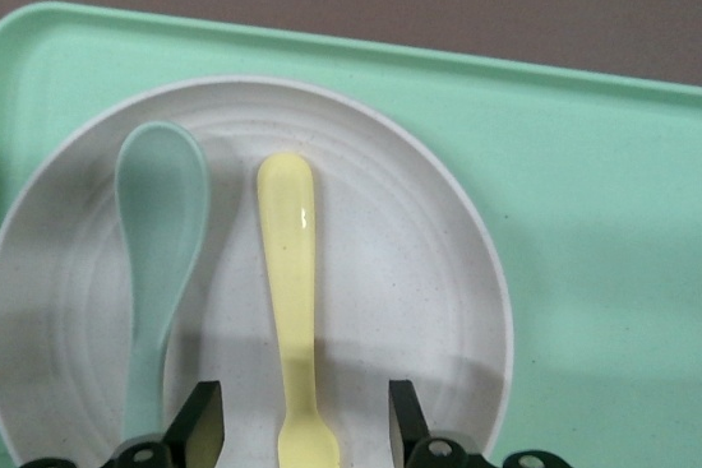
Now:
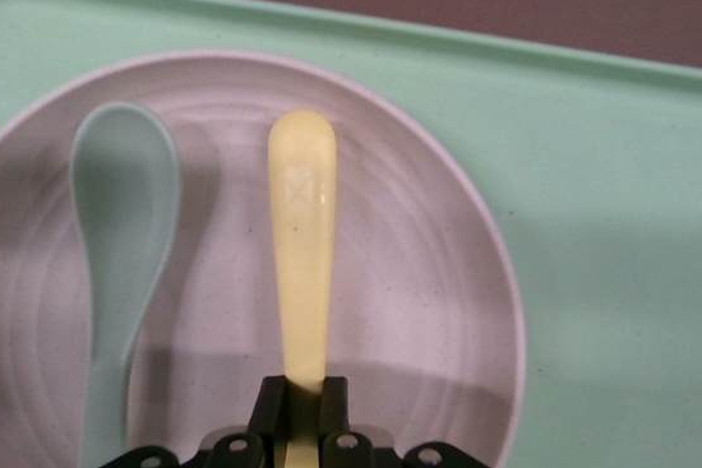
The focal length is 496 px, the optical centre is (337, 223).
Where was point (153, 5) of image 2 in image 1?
[186, 35]
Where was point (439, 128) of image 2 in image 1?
[439, 139]
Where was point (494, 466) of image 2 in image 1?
[485, 444]
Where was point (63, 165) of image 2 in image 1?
[109, 175]
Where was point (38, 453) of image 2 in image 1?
[87, 424]
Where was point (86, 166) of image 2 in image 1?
[128, 177]
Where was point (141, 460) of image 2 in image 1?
on the gripper
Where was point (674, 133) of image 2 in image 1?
[659, 142]
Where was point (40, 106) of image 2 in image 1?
[91, 126]
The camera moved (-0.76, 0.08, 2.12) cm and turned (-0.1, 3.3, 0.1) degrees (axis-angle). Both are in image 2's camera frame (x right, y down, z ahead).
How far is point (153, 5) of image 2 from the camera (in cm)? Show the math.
In image 1: (186, 35)
Lens distortion: small
Corrected for the turn = (186, 35) rotated by (0.1, -3.3, -0.1) degrees = (154, 31)
Shift in y = 31 - 5 = 26 px
Pixels from centre = 31 - 223 = -192 px
Depth = (focal length × move down - pixels from centre × move ahead) / shift = (496 × 0.08 - (-192) × 2.12) / 26 = (39.68 - (-407.04)) / 26 = 446.72 / 26 = 17.2 cm
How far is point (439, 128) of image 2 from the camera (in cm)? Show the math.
In image 1: (439, 139)
Lens distortion: small
Corrected for the turn = (439, 139) rotated by (0.1, -3.3, -0.1) degrees = (409, 139)
Shift in x = 409 - 439 = -30 px
Pixels from centre = 409 - 337 = 72 px
Depth = (focal length × move right - pixels from centre × move ahead) / shift = (496 × (-0.76) - 72 × 2.12) / (-30) = (-376.96 - 152.64) / (-30) = -529.6 / (-30) = 17.7 cm
